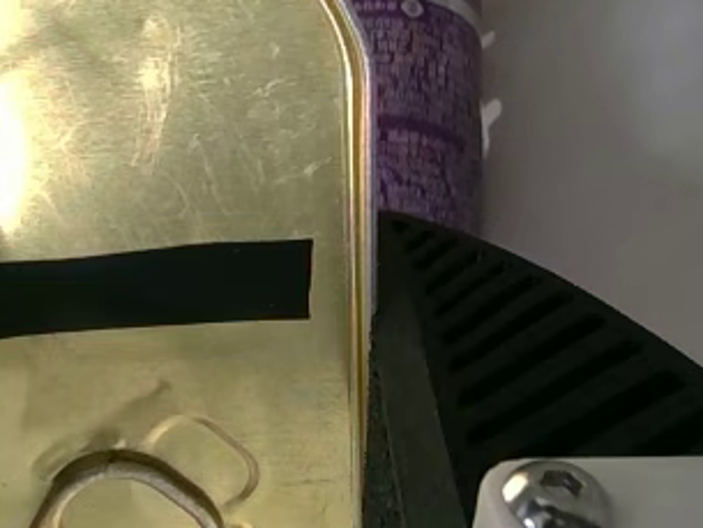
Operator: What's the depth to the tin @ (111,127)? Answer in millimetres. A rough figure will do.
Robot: 92 mm
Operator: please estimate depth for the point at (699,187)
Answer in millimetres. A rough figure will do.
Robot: 271 mm
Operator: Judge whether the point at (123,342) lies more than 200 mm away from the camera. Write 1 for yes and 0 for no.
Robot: 0
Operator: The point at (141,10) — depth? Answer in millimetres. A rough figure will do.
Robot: 88 mm
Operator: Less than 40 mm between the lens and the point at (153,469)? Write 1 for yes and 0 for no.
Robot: 0
